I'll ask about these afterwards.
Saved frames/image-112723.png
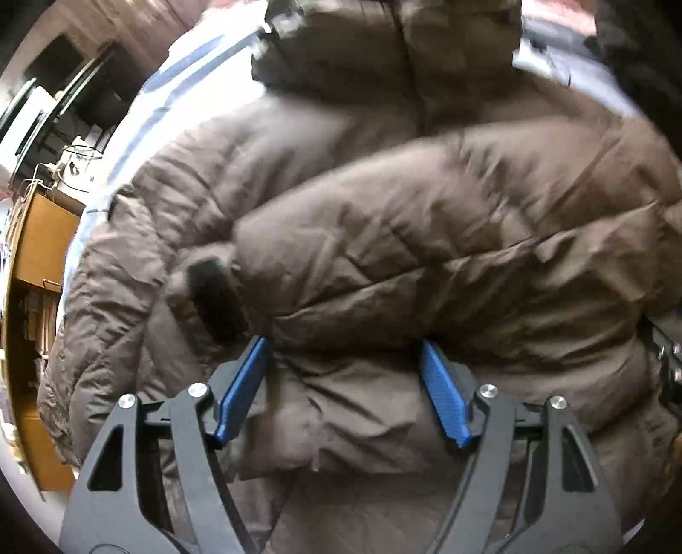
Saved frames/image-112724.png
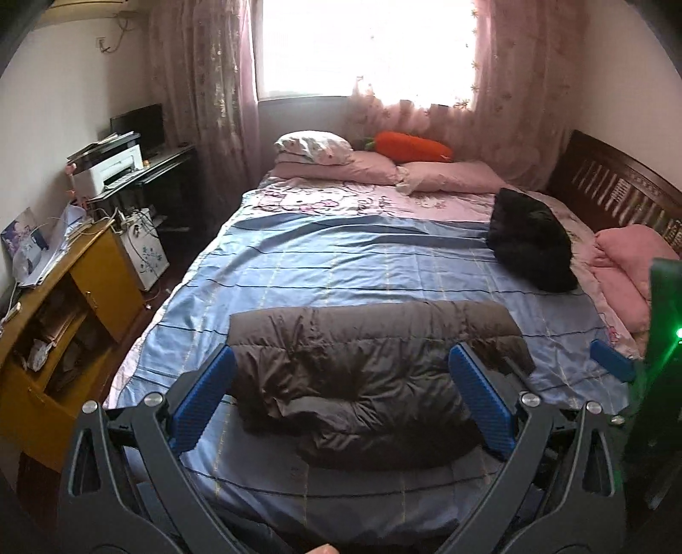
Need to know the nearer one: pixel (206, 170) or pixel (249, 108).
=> I'd say pixel (249, 108).
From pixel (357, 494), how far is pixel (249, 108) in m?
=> Close to 1.877 m.
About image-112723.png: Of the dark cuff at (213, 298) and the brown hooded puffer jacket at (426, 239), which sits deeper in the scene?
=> The dark cuff is the farther one.
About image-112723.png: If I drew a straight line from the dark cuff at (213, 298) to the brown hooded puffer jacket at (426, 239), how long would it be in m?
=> Approximately 0.105 m.
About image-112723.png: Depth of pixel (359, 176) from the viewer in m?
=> Its depth is about 0.112 m.
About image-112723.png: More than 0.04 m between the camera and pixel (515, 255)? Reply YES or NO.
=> YES
